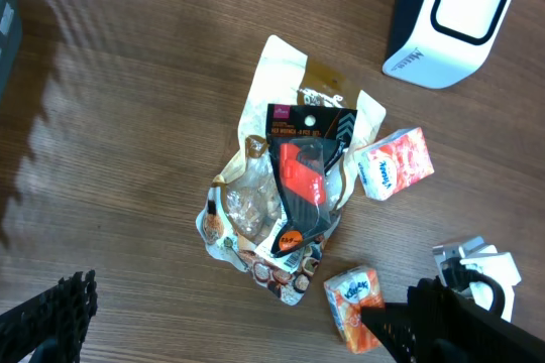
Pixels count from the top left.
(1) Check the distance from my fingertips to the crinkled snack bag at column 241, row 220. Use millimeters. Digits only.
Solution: 193
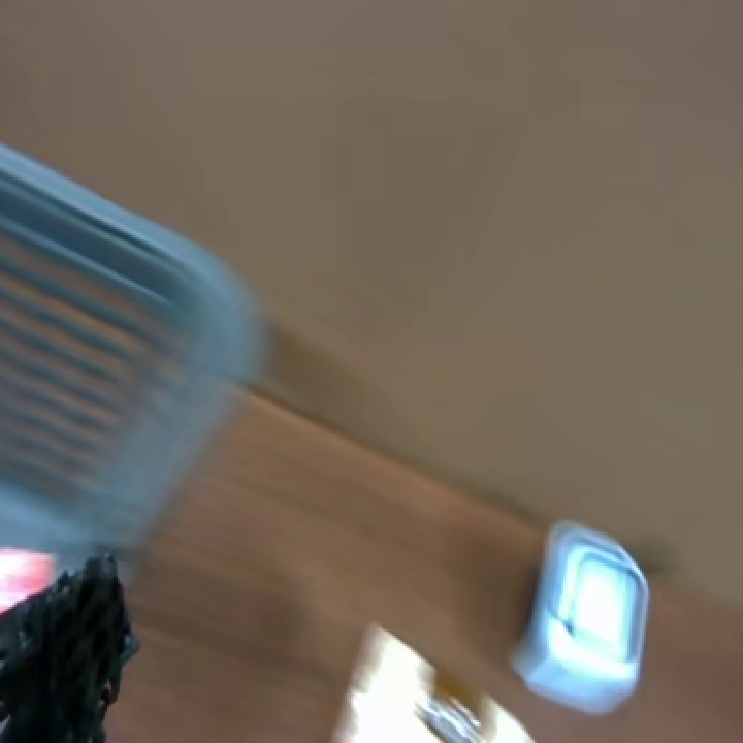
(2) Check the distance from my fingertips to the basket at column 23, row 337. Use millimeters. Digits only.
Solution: 385
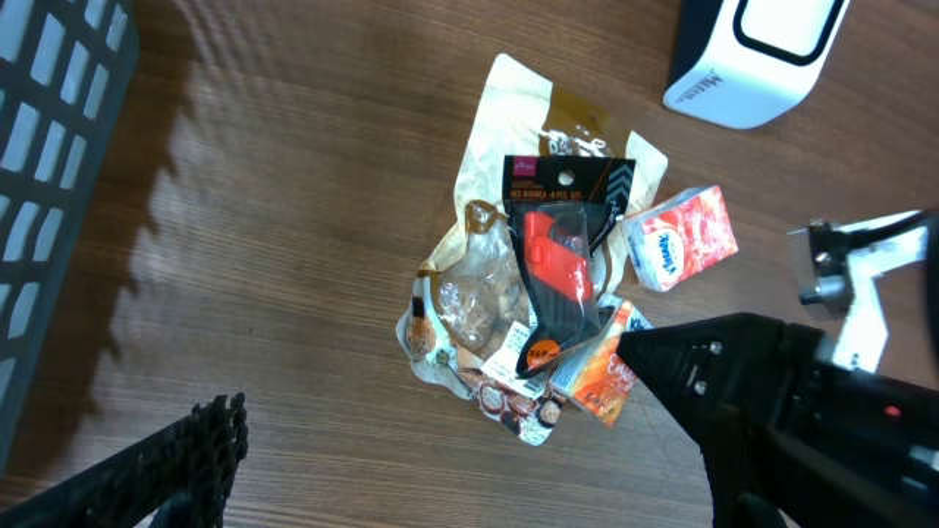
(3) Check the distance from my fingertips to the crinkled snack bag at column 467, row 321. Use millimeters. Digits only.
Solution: 193
